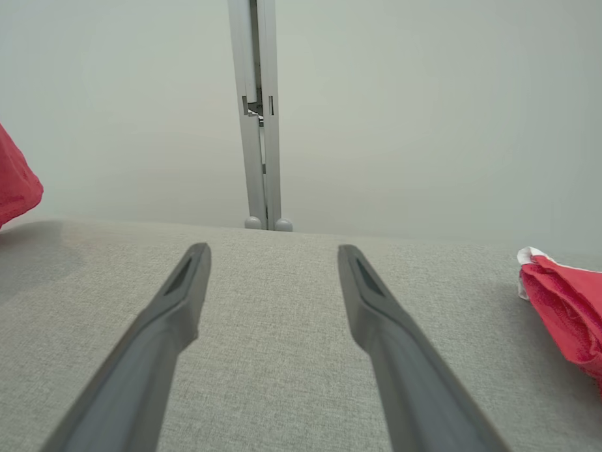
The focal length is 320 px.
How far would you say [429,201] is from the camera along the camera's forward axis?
0.671 metres

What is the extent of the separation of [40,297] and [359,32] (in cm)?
59.4

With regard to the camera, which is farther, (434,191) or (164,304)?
(434,191)

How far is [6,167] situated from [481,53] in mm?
694

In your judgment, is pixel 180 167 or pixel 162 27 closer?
pixel 162 27

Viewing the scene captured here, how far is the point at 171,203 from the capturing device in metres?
0.750

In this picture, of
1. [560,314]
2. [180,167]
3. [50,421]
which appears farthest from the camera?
[180,167]

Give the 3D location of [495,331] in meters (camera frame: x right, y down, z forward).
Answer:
(0.152, 0.083, 0.269)

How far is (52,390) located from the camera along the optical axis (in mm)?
202

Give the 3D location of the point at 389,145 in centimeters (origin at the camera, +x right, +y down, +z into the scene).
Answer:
(16.4, -15.1, 63.0)

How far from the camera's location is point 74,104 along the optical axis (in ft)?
2.186

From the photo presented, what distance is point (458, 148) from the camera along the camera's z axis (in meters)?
0.616

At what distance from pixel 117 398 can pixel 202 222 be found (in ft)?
2.415

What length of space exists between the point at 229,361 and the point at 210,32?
583 millimetres

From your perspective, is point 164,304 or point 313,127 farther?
point 313,127

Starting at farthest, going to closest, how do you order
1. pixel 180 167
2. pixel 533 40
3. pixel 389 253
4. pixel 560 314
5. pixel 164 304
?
pixel 180 167 > pixel 533 40 > pixel 389 253 > pixel 560 314 > pixel 164 304

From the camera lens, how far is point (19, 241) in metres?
0.388

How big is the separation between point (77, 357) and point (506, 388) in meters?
0.307

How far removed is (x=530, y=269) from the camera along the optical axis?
0.906ft

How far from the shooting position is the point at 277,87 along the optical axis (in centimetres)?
60.7

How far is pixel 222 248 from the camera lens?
14.80 inches

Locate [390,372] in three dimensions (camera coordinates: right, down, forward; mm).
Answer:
(19, 31, 72)

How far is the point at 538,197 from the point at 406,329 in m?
0.700
